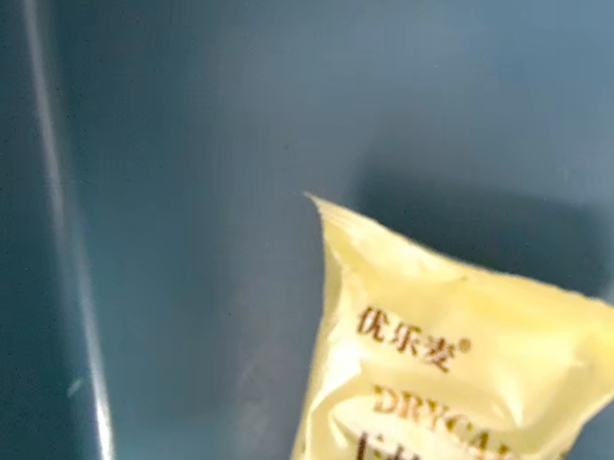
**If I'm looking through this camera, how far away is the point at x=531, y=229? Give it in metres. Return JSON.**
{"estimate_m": 0.090}

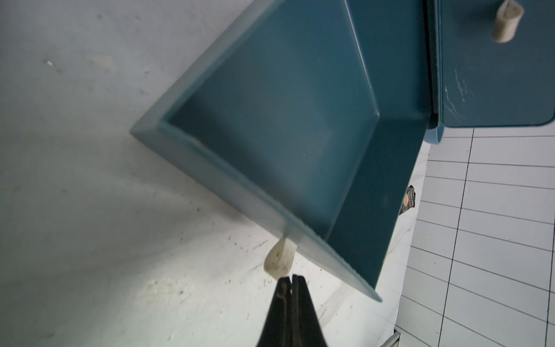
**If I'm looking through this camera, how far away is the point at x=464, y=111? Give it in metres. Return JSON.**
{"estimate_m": 0.173}

